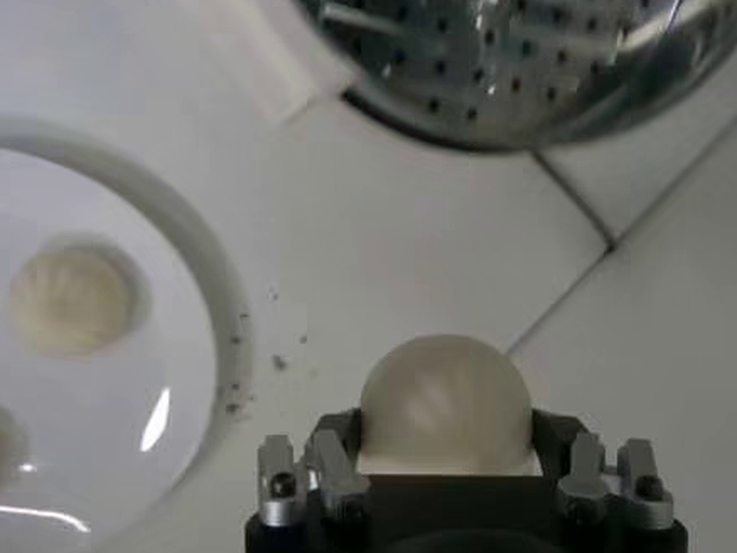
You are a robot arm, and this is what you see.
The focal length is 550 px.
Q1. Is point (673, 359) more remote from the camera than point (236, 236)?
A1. Yes.

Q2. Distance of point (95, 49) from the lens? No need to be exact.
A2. Looks like 44 centimetres.

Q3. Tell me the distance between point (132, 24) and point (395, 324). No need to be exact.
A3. Somewhere around 32 centimetres.

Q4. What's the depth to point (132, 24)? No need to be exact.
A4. Depth: 44 centimetres.

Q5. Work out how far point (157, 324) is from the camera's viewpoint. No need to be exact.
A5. It's 48 centimetres away.

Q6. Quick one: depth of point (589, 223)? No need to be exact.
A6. Looks like 53 centimetres.

